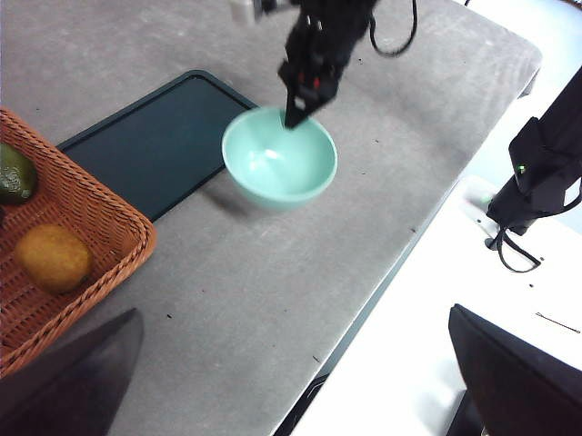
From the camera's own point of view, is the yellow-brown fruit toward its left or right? Left
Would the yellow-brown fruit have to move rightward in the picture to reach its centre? Yes
